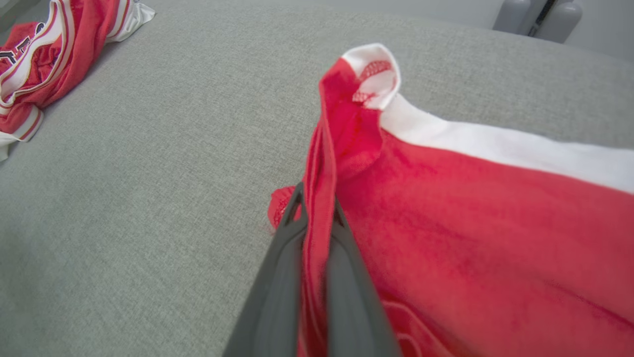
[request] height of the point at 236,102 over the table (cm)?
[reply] 0.0
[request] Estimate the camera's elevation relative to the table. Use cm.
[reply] 14.0
